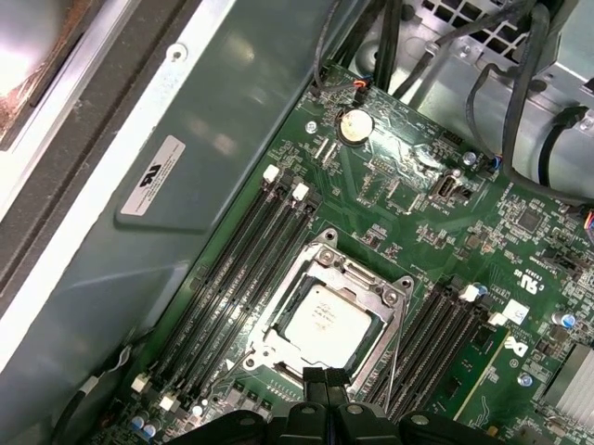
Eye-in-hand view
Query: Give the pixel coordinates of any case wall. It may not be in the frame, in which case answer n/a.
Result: <213, 139>
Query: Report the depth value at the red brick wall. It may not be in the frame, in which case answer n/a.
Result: n/a
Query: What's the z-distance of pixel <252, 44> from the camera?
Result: 134 millimetres.
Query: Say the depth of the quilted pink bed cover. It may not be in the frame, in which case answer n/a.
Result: n/a
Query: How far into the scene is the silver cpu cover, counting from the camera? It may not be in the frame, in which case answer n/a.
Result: 223 millimetres.
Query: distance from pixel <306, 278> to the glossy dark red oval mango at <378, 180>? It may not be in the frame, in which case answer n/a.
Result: n/a
